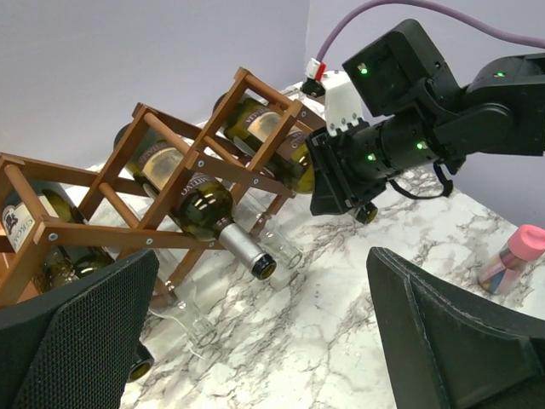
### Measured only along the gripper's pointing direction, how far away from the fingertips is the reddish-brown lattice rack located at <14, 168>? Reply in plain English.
0.19 metres ahead.

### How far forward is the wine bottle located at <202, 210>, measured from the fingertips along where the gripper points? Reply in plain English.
Roughly 0.19 metres ahead of the tips.

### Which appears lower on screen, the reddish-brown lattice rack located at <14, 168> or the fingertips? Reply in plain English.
The fingertips are lower in the image.

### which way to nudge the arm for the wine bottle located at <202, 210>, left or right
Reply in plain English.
From what I can see, left.

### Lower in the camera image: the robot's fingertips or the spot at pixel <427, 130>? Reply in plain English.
The robot's fingertips are lower in the camera image.

